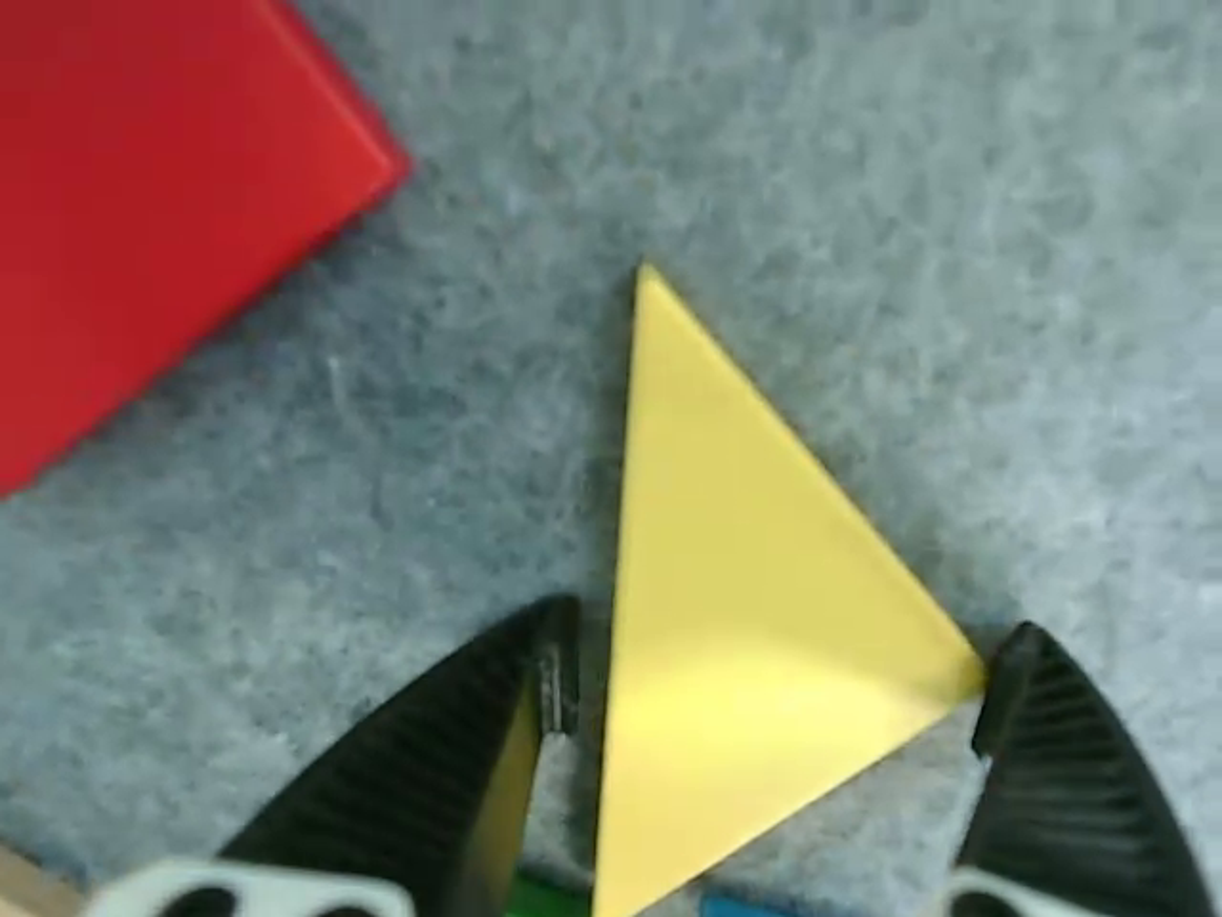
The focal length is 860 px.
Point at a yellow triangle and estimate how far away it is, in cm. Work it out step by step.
Position in the image: (783, 654)
Edge pixels: (617, 591), (943, 614)
Span in the image = sqrt((943 - 617)**2 + (614 - 591)**2) = 327 px
Real span ~ 4.1 cm
Depth = focal length * real span / span in the image = 860 * 4.1 / 327 = 10.8 cm
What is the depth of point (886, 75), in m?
0.094
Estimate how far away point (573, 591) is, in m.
0.117
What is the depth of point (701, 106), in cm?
9.6
